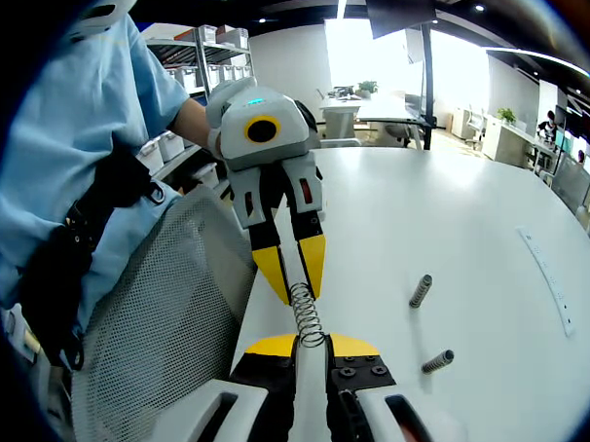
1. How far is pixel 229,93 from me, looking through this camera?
14.5cm.
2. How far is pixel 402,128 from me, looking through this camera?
211.0cm.
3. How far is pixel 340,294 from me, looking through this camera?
26.0cm.
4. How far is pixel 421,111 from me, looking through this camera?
67.4cm.
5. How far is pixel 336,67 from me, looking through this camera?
322.4cm.
